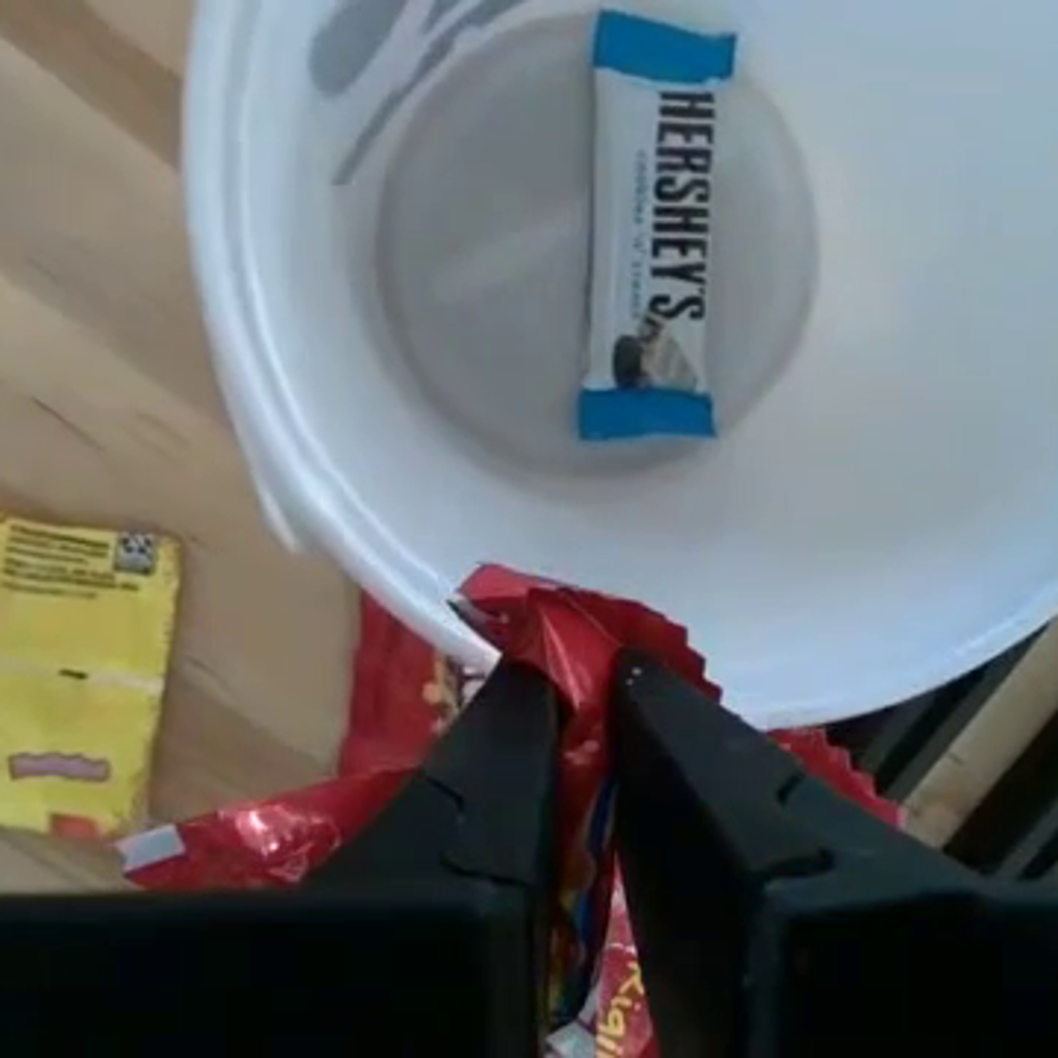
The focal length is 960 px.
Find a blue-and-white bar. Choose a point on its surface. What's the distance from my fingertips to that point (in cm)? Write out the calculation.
Where the fingertips would meet: pixel (597, 692), depth ≈ 10.9 cm
Blue-and-white bar: pixel (656, 230), depth ≈ 22.4 cm
Ahead = object depth − fingertip depth = 22.4 − 10.9 = 11.5 cm
Right of the fingertips ≈ 2.5 cm
Down from the fingertips ≈ -8.8 cm
Straight-line distance = √(ahead² + right² + down²) = √(11.5² + 2.5² + (-8.8)²) = 14.7 cm
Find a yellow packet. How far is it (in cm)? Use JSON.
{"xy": [1, 662], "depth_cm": 22.9}
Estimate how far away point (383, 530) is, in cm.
12.7
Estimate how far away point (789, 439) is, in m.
0.232
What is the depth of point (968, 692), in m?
0.248
